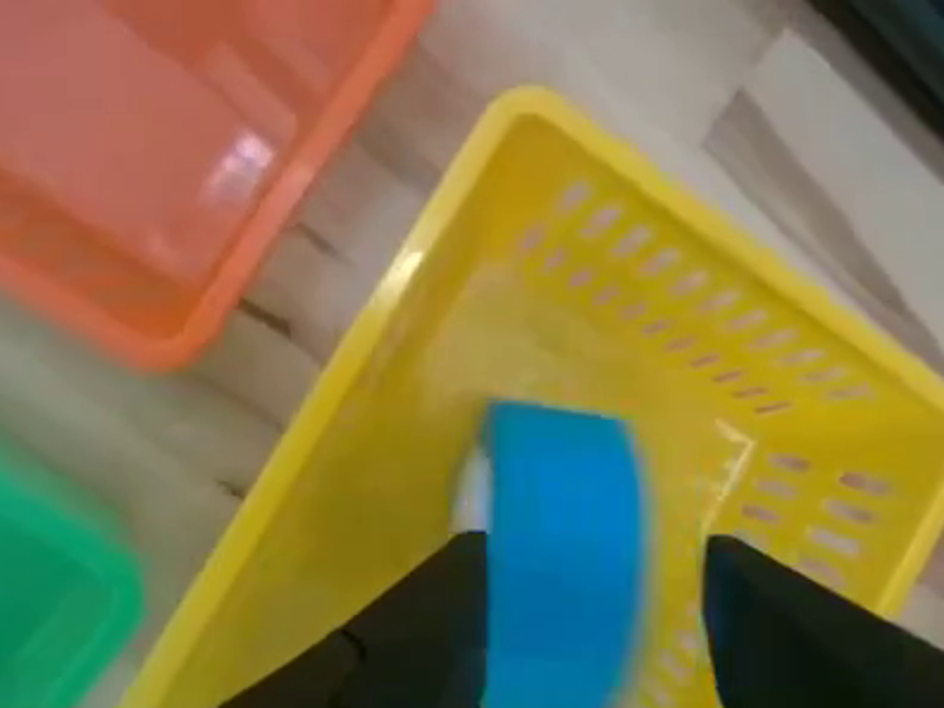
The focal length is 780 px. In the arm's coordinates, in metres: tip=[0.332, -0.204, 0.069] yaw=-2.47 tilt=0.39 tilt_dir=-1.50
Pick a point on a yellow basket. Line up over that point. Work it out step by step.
Yellow basket: pixel (580, 294)
Where the gripper would land: (557, 536)
Error right in the image: about 0.017 m
Error up in the image: about 0.047 m
Image right, in the arm's axes = (cos(yaw), sin(yaw)) = (cos(-2.47), sin(-2.47)) = (-0.783, -0.622)
Image up, in the arm's axes = (-sin(yaw), cos(yaw)) = (0.622, -0.783)
Move = error right * image right + error up * image up = 0.017 * (-0.783, -0.622) + 0.047 * (0.622, -0.783) = (0.016, -0.047) m
Goal = tip + move = (0.332, -0.204) + (0.016, -0.047) = (0.348, -0.251) m
Distance to move = sqrt(0.016^2 + (-0.047)^2) = 0.050 m
Lined up already (within 0.02 m)? 0.050 >= 0.02, so no
